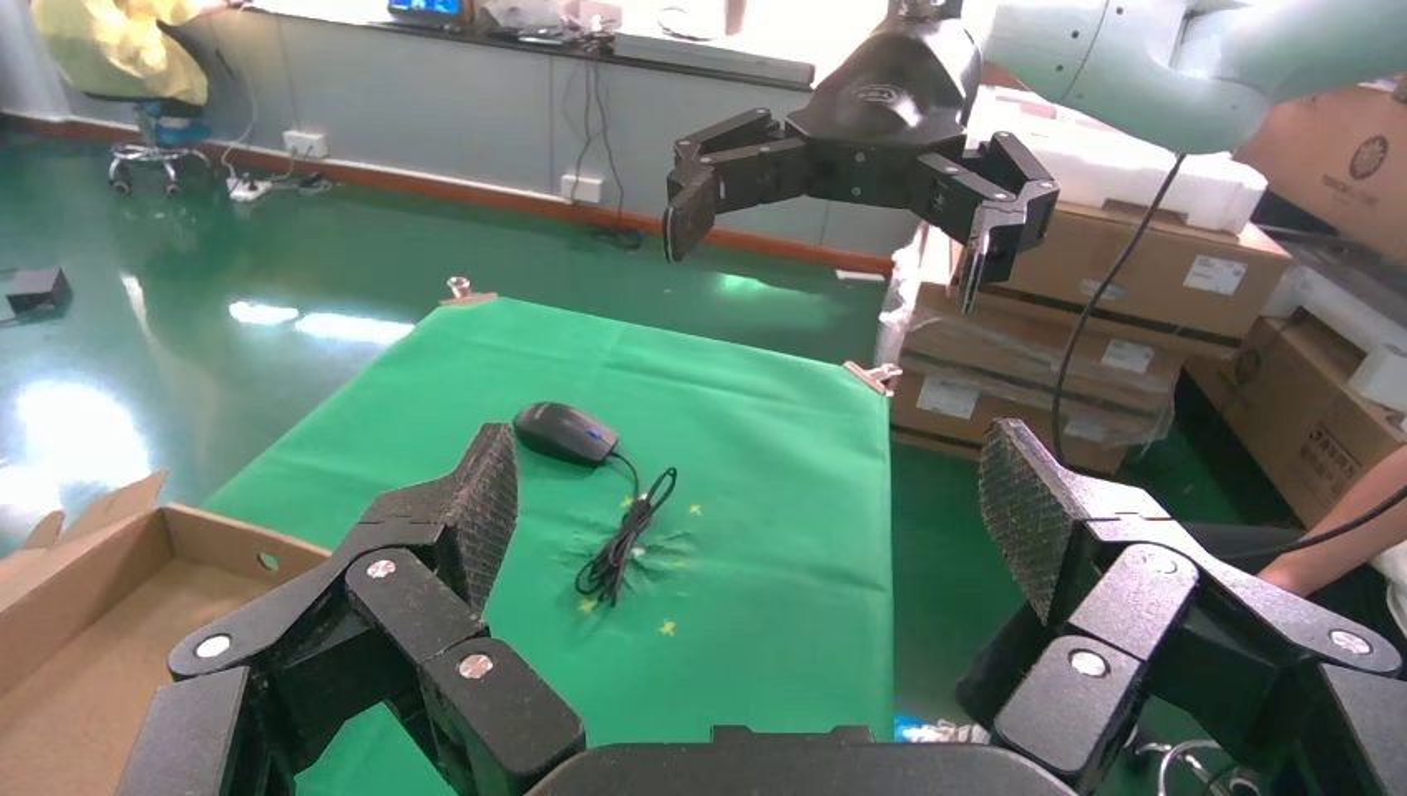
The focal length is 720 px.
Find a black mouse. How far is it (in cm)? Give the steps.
Position in the image: (564, 433)
Edge pixels: (515, 418), (614, 446)
Apparent span = √((614 − 515)² + (446 − 418)²) = 103 px
True span ≈ 9.7 cm
Depth = focal length × true span / apparent span = 720 × 9.7 / 103 = 67.8 cm
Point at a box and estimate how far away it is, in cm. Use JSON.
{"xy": [100, 606], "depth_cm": 49.7}
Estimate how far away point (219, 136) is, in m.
3.105
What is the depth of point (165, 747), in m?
0.076
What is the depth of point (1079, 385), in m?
1.779
